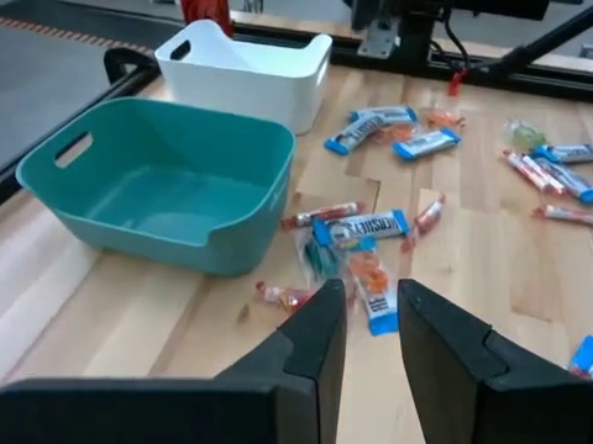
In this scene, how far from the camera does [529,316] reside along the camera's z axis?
1.030 ft

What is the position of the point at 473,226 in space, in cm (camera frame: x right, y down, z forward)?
(17.9, 0.4, 38.8)

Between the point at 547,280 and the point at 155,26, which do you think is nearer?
the point at 547,280

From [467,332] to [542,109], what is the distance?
2.010 ft

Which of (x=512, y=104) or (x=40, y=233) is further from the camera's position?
(x=512, y=104)

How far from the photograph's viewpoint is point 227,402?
0.04 meters

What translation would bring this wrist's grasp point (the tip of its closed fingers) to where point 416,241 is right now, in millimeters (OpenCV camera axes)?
(96, -2, 269)

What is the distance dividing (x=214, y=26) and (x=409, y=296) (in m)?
0.57

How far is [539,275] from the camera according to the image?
1.123 feet

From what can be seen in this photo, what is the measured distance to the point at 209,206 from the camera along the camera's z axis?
40.8 cm

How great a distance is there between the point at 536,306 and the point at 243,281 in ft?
0.82

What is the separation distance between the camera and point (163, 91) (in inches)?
22.84

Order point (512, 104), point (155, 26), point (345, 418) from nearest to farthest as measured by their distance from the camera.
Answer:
point (345, 418)
point (512, 104)
point (155, 26)

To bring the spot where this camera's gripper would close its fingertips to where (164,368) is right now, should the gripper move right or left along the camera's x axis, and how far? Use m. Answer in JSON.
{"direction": "left", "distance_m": 0.114}

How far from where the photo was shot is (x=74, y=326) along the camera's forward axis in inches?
12.66

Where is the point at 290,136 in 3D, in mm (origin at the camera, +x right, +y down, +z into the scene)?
(-4, -77, 361)

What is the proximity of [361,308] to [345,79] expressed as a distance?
410 mm

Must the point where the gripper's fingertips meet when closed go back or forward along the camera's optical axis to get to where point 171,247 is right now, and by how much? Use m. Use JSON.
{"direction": "forward", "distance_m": 0.213}

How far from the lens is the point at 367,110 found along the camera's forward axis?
53.1 centimetres

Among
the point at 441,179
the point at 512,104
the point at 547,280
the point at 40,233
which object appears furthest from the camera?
the point at 512,104

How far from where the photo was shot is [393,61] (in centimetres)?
62.3

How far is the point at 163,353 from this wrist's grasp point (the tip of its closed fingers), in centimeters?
24.0

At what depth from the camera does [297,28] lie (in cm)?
72.7

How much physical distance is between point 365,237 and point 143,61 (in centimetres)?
43.5

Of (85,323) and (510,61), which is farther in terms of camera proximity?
(510,61)

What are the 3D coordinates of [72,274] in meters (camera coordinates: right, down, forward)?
(-0.188, 0.045, 0.357)

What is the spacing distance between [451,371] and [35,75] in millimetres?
2926
